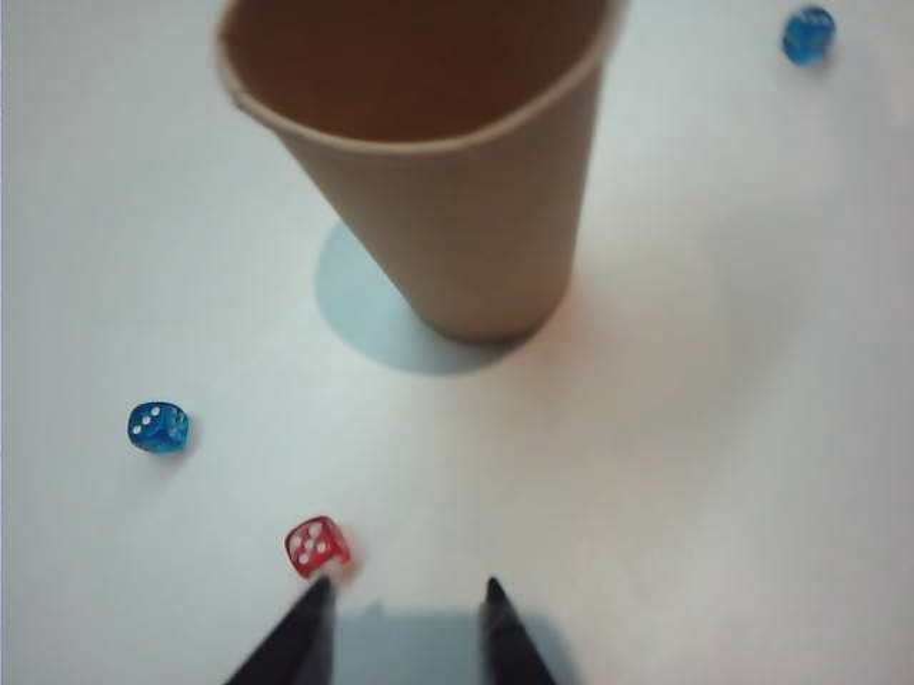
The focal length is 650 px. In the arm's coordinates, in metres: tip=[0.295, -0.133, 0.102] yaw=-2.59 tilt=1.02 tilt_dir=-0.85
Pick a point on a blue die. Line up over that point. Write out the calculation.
Blue die: pixel (157, 424)
Where the gripper would land: (501, 639)
Offset right in the image ~ -0.092 m
Offset up in the image ~ 0.052 m
Image right, in the arm's axes = (cos(yaw), sin(yaw)) = (cos(-2.59), sin(-2.59)) = (-0.852, -0.524)
Image up, in the arm's axes = (-sin(yaw), cos(yaw)) = (0.524, -0.852)
Move = offset right * image right + offset up * image up = -0.092 * (-0.852, -0.524) + 0.052 * (0.524, -0.852) = (0.106, 0.004) m
New position = tip + move = (0.295, -0.133) + (0.106, 0.004) = (0.401, -0.129) m
Distance to move = sqrt(0.106**2 + 0.004**2) = 0.106 m
Lined up before moving (within 0.02 m)? 0.106 >= 0.02, so no
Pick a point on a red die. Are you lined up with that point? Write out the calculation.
Red die: pixel (316, 541)
Where the gripper would land: (501, 639)
Offset right in the image ~ -0.043 m
Offset up in the image ~ 0.020 m
Image right, in the arm's axes = (cos(yaw), sin(yaw)) = (cos(-2.59), sin(-2.59)) = (-0.852, -0.524)
Image up, in the arm's axes = (-sin(yaw), cos(yaw)) = (0.524, -0.852)
Move = offset right * image right + offset up * image up = -0.043 * (-0.852, -0.524) + 0.020 * (0.524, -0.852) = (0.047, 0.005) m
New position = tip + move = (0.295, -0.133) + (0.047, 0.005) = (0.342, -0.128) m
Distance to move = sqrt(0.047**2 + 0.005**2) = 0.047 m
Lined up (within 0.02 m)? 0.047 >= 0.02, so no
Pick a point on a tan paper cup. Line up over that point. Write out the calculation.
Tan paper cup: pixel (436, 117)
Where the gripper would land: (501, 639)
Offset right in the image ~ -0.009 m
Offset up in the image ~ 0.125 m
Image right, in the arm's axes = (cos(yaw), sin(yaw)) = (cos(-2.59), sin(-2.59)) = (-0.852, -0.524)
Image up, in the arm's axes = (-sin(yaw), cos(yaw)) = (0.524, -0.852)
Move = offset right * image right + offset up * image up = -0.009 * (-0.852, -0.524) + 0.125 * (0.524, -0.852) = (0.073, -0.102) m
New position = tip + move = (0.295, -0.133) + (0.073, -0.102) = (0.368, -0.235) m
Distance to move = sqrt(0.073**2 + (-0.102)**2) = 0.125 m
Lined up before moving (within 0.02 m)? 0.125 >= 0.02, so no
